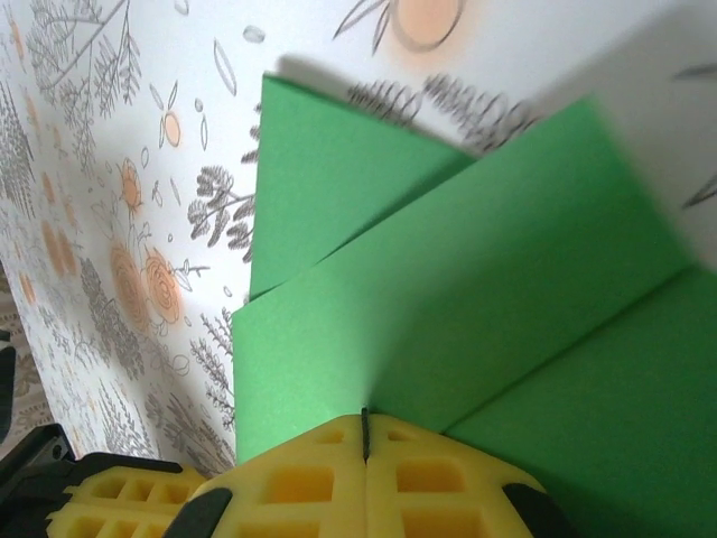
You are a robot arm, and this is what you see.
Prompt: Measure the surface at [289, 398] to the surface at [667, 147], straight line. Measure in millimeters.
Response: It's about 94 mm.

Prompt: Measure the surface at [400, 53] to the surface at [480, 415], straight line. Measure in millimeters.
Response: It's about 58 mm.

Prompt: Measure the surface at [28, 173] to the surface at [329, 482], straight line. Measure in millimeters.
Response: It's about 320 mm.

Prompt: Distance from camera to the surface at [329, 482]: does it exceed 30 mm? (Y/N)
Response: Y

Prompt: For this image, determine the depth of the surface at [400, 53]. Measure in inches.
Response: The depth is 2.6 in.

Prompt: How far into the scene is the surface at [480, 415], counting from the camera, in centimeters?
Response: 7.2 cm from the camera.

